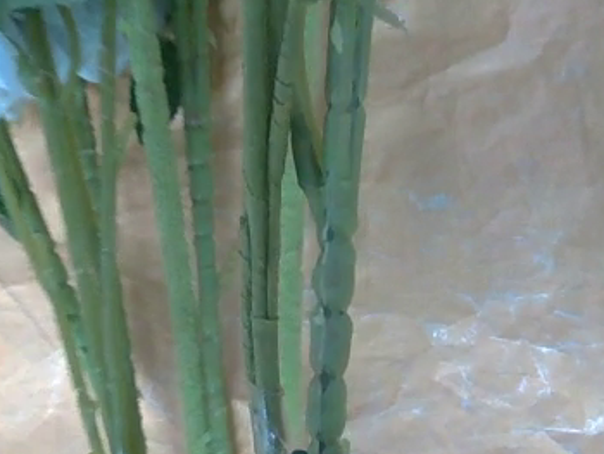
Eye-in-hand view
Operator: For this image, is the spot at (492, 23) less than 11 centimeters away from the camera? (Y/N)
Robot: N
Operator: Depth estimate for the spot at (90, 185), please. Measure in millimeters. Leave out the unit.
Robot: 158
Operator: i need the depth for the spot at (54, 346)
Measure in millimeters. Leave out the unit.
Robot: 189
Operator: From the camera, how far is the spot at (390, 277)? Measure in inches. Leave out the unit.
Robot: 6.3
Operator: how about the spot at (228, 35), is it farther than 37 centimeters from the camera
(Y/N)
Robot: N
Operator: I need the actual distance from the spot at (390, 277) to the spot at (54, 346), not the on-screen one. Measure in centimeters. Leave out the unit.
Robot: 9.8
